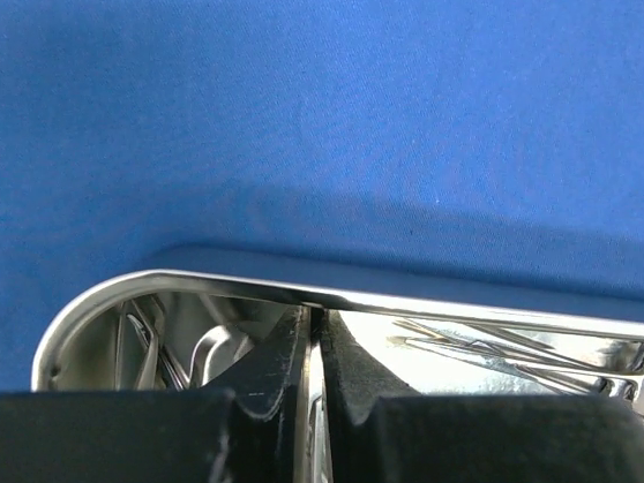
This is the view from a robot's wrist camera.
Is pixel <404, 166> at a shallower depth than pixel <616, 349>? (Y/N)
Y
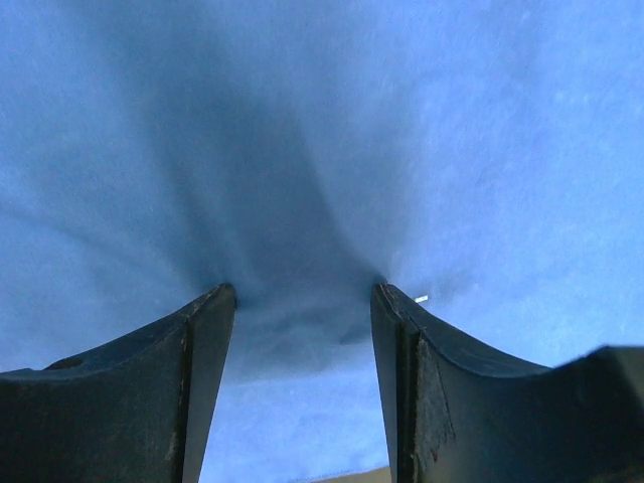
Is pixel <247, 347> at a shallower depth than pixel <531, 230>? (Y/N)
N
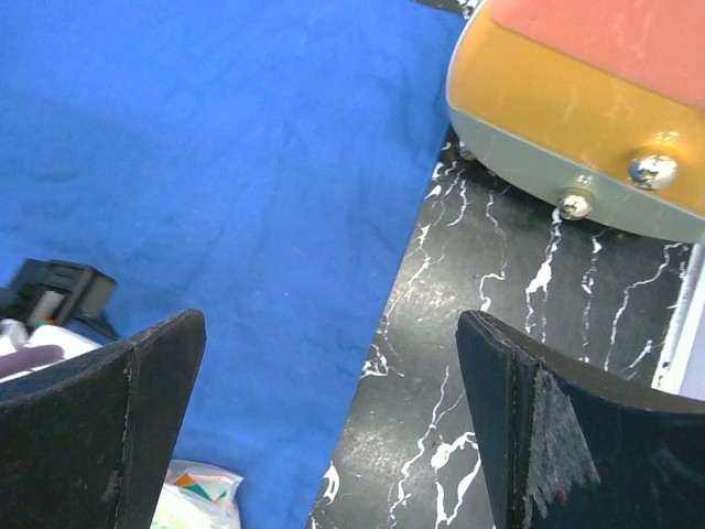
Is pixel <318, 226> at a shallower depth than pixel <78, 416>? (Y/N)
N
